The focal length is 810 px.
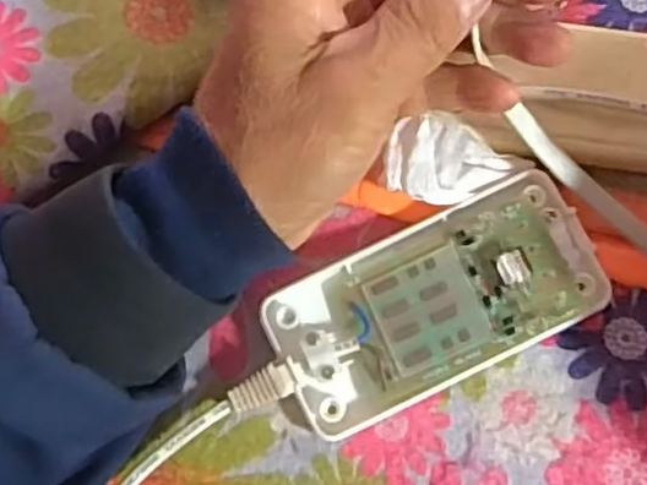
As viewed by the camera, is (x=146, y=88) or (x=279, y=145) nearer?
(x=279, y=145)

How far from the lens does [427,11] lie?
244 mm

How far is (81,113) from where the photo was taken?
30.6 centimetres

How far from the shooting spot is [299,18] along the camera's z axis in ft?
0.781

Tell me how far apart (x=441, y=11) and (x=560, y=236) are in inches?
4.09

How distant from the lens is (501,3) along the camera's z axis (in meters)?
0.269

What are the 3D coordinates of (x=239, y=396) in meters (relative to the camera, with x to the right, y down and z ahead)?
(-0.031, 0.057, 0.299)

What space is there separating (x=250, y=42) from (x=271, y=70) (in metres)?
0.011

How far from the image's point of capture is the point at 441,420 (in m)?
0.309

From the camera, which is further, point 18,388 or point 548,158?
point 548,158

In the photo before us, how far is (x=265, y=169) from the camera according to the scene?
0.236 metres

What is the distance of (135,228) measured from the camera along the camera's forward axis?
0.239 metres

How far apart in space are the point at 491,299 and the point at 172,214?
0.422ft

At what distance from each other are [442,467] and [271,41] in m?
0.168

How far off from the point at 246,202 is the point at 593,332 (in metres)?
0.157

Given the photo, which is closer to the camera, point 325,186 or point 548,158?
point 325,186

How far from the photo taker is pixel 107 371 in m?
0.248

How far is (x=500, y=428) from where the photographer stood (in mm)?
307

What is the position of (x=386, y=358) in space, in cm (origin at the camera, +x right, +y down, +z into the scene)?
(2.4, 4.3, 30.3)

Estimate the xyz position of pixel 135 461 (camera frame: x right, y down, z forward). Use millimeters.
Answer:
(-69, 80, 296)

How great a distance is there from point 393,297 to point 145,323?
4.08 inches
